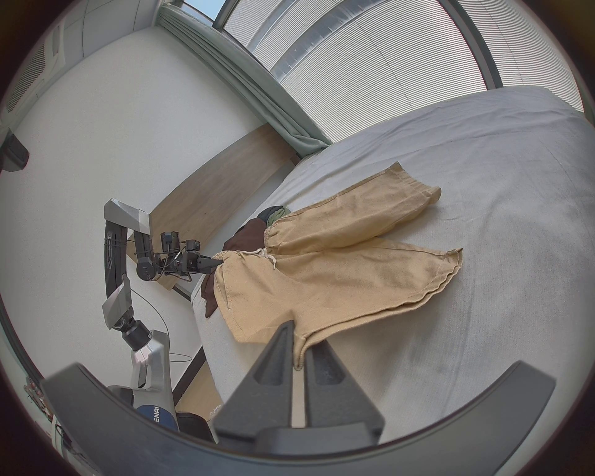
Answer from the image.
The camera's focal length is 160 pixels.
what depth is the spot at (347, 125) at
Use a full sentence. In camera coordinates, the spot at (347, 125) has a depth of 41.3 inches.
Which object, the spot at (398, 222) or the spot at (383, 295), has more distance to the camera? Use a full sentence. Comparing the spot at (383, 295) and the spot at (398, 222), the more distant object is the spot at (398, 222).
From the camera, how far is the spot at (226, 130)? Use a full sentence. In camera coordinates, the spot at (226, 130) has a depth of 41.9 inches.
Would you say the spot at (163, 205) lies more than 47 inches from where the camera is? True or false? false
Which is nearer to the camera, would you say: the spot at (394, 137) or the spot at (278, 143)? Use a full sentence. Comparing the spot at (394, 137) and the spot at (278, 143), the smaller distance from the camera belongs to the spot at (394, 137).
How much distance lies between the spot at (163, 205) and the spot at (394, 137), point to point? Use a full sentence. The spot at (394, 137) lies at a distance from the spot at (163, 205) of about 50.1 inches.
